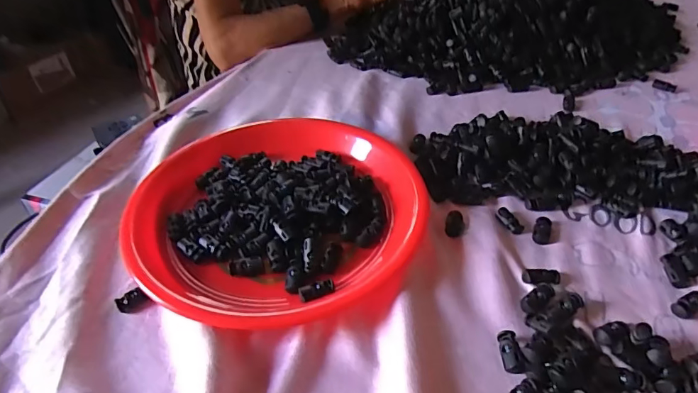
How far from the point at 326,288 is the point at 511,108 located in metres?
0.348

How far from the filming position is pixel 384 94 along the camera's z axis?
58.1 centimetres

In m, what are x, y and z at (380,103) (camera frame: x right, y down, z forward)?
(0.040, -0.117, 0.561)

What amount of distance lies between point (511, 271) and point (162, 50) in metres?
0.834

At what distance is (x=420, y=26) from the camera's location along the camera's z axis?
2.108 feet

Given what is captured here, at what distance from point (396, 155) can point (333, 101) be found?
16.0 centimetres

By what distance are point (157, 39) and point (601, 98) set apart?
805 mm

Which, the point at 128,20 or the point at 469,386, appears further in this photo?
the point at 128,20

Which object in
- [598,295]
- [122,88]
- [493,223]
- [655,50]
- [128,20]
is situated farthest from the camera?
[122,88]

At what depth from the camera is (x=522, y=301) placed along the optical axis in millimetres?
338

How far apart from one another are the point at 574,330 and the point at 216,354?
0.812 ft

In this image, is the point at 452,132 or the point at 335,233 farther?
the point at 452,132

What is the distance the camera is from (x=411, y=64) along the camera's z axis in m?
0.620

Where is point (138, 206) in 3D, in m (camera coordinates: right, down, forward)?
(-0.183, 0.009, 0.390)

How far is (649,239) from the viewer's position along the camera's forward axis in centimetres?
38.7

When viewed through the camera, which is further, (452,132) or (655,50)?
(655,50)

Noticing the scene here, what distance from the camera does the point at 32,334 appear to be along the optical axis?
31.8 centimetres

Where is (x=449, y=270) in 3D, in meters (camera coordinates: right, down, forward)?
(0.081, 0.060, 0.361)

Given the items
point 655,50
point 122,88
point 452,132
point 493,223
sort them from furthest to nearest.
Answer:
1. point 122,88
2. point 655,50
3. point 452,132
4. point 493,223

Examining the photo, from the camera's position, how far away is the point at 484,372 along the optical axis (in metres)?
0.302

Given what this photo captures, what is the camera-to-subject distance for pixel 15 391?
286 mm

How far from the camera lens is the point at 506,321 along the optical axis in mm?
330

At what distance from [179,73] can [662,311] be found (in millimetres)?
917
